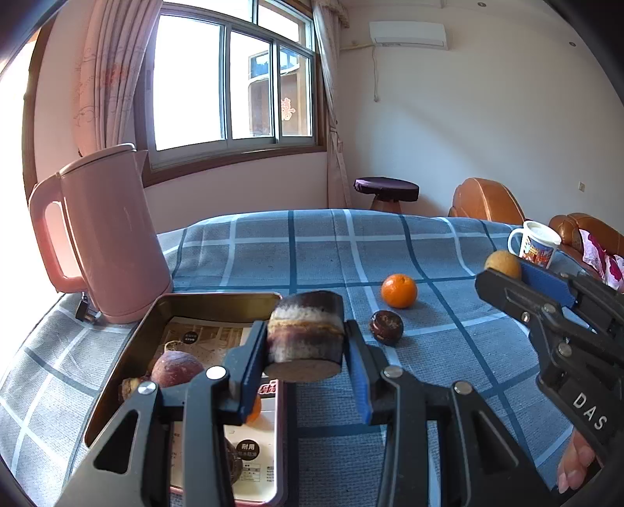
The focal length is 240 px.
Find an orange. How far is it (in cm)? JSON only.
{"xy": [399, 291], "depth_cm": 27.6}
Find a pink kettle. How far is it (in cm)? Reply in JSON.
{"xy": [109, 211], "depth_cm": 21.2}
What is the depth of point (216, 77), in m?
1.034
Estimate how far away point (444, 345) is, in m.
0.224
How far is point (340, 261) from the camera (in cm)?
38.1
